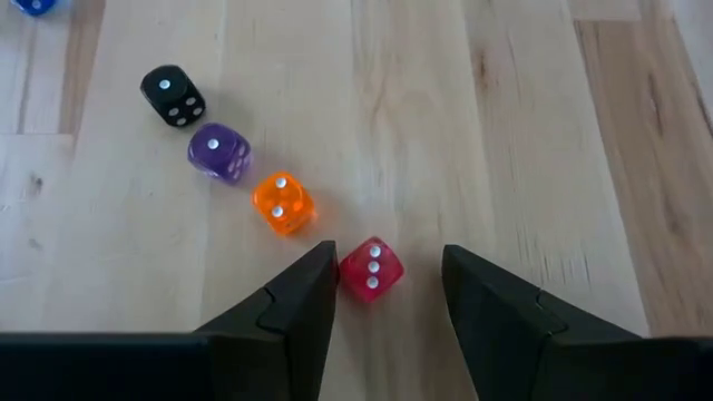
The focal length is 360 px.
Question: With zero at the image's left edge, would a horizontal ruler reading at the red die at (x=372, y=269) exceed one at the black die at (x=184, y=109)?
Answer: Yes

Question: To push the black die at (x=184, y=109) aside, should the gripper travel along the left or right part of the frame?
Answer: Left

